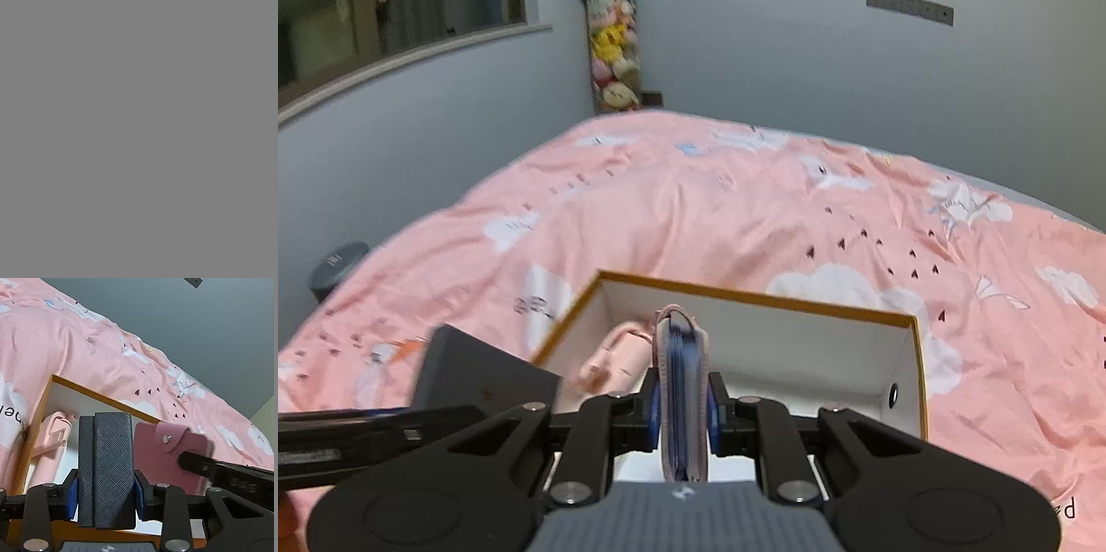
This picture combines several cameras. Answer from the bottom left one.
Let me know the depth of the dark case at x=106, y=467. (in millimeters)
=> 131
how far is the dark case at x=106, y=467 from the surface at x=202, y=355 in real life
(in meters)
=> 2.229
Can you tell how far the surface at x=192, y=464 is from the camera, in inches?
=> 8.2
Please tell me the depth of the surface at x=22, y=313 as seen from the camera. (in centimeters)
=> 41.1
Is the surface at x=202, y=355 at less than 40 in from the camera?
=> No.
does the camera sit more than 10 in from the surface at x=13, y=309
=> Yes.
